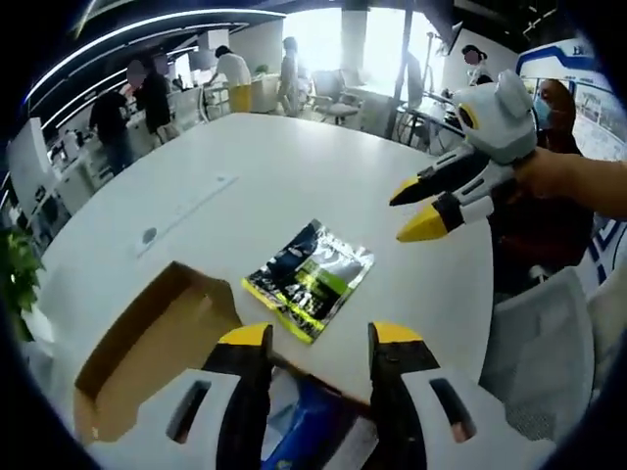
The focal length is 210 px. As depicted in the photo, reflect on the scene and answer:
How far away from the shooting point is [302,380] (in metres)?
0.126

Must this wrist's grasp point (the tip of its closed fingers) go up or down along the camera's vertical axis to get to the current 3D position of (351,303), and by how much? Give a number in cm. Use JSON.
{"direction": "down", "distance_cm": 3.9}

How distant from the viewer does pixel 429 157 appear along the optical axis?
22.70 inches

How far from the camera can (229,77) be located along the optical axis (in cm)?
212.6

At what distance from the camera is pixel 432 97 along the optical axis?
1237 millimetres

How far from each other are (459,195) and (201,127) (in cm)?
104.2

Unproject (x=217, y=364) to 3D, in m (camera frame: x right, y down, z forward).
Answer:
(-0.042, 0.053, 0.064)

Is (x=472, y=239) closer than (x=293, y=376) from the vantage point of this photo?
No

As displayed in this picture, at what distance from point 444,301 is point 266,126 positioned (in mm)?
780

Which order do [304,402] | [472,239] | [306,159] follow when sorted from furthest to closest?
1. [306,159]
2. [472,239]
3. [304,402]

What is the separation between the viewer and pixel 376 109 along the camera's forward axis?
195.9cm

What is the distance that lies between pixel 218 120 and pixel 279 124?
1.257 feet

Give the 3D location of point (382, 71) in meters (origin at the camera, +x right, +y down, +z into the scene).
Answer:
(1.277, -3.353, 3.191)

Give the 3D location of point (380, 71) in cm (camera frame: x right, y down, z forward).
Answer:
(124.0, -336.4, 321.0)

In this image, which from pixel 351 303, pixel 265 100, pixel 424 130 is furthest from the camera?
pixel 265 100

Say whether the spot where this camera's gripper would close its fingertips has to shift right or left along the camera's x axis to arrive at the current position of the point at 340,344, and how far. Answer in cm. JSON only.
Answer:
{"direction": "right", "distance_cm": 2.5}

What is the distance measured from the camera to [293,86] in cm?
322.1

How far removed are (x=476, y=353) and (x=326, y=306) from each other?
229mm

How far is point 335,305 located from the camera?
0.248 m

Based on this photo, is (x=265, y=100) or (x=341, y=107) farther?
(x=265, y=100)

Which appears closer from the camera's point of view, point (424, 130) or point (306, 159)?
point (306, 159)

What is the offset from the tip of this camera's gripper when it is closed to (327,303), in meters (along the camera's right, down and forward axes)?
(0.011, 0.037, 0.125)

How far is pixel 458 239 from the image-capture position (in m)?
0.334

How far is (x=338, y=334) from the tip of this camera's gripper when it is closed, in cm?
12.3

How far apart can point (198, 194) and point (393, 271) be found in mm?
422

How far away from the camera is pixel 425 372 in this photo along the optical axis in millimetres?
60

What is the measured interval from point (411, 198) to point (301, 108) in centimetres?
398.5
